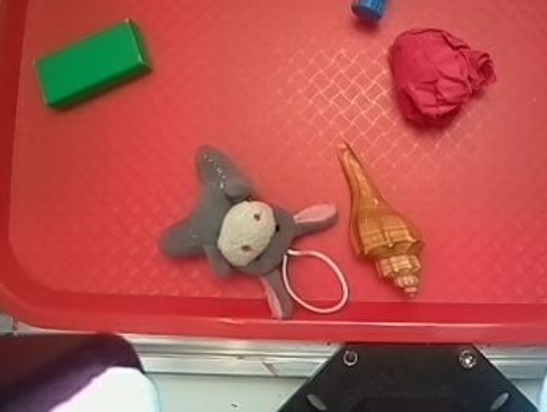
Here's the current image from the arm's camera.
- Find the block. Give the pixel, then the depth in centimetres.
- (91, 63), 30.7 cm
